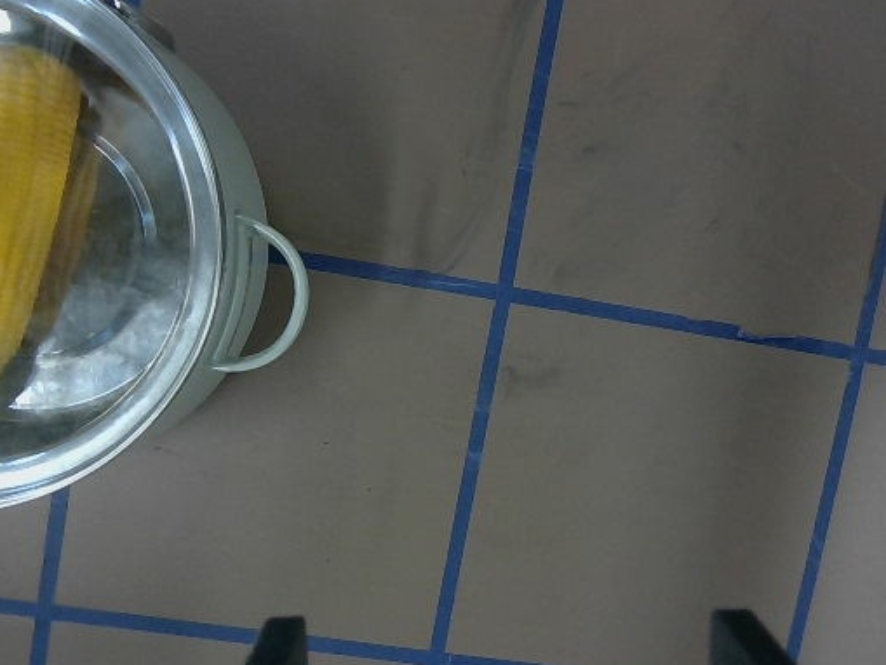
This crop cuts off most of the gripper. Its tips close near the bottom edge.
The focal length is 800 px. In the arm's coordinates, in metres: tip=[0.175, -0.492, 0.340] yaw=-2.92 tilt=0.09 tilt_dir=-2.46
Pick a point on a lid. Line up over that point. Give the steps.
Lid: at (51, 201)
Spot straight below the gripper: (422, 409)
Error right in the picture ≈ -0.184 m
Error up in the picture ≈ 0.118 m
Picture right, in the arm's axes = (cos(yaw), sin(yaw)) = (cos(-2.92), sin(-2.92)) = (-0.976, -0.220)
Picture up, in the arm's axes = (-sin(yaw), cos(yaw)) = (0.220, -0.976)
Move = error right × picture right + error up × picture up = -0.184 × (-0.976, -0.220) + 0.118 × (0.220, -0.976) = (0.206, -0.075) m
New position = tip + move = (0.175, -0.492) + (0.206, -0.075) = (0.381, -0.567) m
Length of the move = √(0.206² + (-0.075)²) = 0.219 m
Lined up before the move (within 0.02 m)? 0.219 ≥ 0.02, so no
